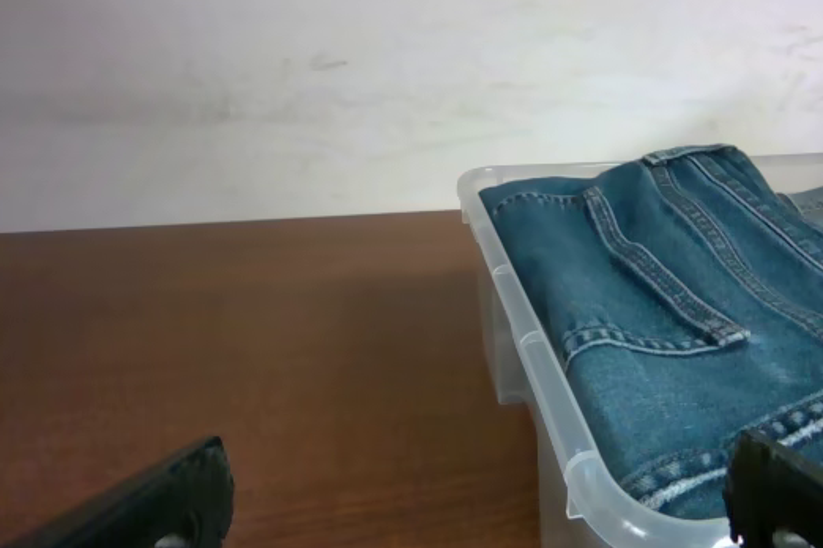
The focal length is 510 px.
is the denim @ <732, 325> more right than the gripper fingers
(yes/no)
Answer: yes
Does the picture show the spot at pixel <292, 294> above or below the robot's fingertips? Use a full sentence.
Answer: The spot at pixel <292, 294> appears above the robot's fingertips in the picture.
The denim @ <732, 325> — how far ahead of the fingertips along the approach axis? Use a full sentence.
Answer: For the fingertips to be even with the denim @ <732, 325>, the arm must advance 11.3cm.
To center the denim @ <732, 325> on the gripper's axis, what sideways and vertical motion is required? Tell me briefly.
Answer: Move 10.4cm to the right and 3.8cm down.
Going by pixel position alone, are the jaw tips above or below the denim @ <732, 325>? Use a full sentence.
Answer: The jaw tips appear below the denim @ <732, 325> in the 2D image.
